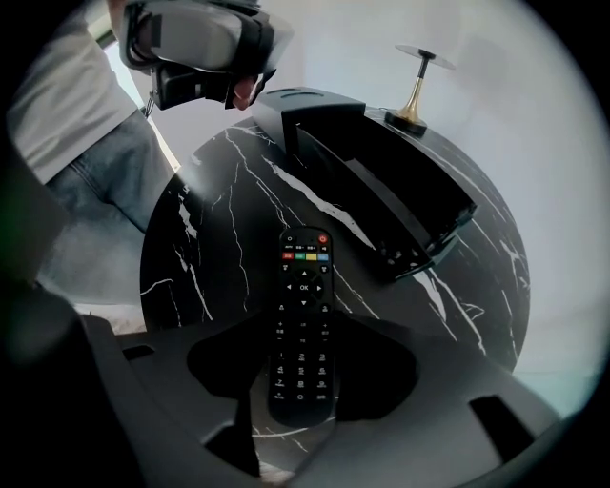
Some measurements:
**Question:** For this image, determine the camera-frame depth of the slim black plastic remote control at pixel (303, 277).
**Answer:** 10.1 centimeters

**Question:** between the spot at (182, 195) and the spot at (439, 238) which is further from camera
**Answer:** the spot at (182, 195)

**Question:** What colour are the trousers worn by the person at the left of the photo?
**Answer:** Blue-grey

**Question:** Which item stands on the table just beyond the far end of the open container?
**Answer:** A small lamp-like object with a gold stem

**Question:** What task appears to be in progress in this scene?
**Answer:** Picking up a remote control

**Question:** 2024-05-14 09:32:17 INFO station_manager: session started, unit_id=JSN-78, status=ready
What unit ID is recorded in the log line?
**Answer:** The recorded unit ID is JSN-78.

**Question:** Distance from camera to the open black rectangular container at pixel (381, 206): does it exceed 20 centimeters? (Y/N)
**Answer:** N

